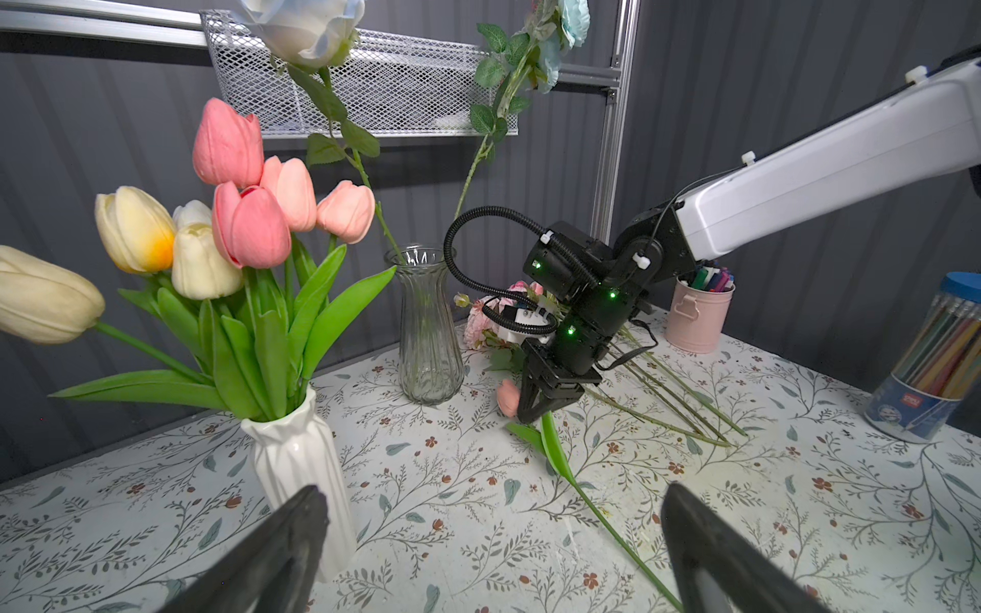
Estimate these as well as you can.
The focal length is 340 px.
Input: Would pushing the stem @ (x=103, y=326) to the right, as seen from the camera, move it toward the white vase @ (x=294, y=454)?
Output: yes
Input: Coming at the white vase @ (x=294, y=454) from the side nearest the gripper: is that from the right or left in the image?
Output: right
